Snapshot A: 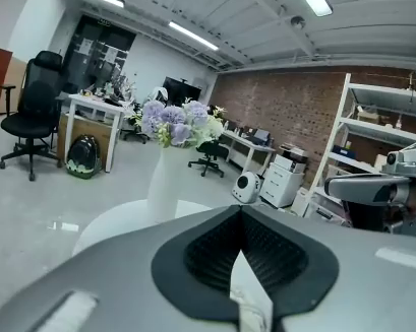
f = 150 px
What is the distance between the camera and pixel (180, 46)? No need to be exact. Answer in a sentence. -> From the look of it, pixel (180, 46) is 3.8 meters from the camera.
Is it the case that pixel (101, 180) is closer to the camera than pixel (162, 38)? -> yes
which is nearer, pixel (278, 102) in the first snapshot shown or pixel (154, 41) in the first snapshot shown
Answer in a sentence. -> For pixel (278, 102) in the first snapshot shown versus pixel (154, 41) in the first snapshot shown, closer to the camera is pixel (278, 102) in the first snapshot shown.
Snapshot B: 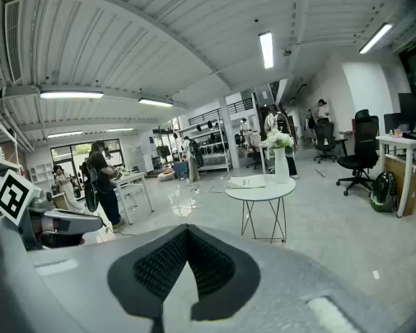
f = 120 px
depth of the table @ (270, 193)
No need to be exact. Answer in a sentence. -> In camera coordinates, the table @ (270, 193) has a depth of 0.7 meters.
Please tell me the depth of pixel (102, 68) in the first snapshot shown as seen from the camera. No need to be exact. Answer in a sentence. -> The range from the camera to pixel (102, 68) in the first snapshot shown is 1.6 meters.
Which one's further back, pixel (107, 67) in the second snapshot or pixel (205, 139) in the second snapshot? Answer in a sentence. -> Of pixel (107, 67) in the second snapshot and pixel (205, 139) in the second snapshot, the more remote from the camera is pixel (205, 139) in the second snapshot.
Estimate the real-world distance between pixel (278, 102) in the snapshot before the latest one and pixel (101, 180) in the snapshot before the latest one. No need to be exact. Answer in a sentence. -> The Euclidean distance from pixel (278, 102) in the snapshot before the latest one to pixel (101, 180) in the snapshot before the latest one measures 3.1 meters.
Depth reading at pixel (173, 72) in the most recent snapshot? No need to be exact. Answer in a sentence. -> The distance from the camera to pixel (173, 72) in the most recent snapshot is 2.3 meters.
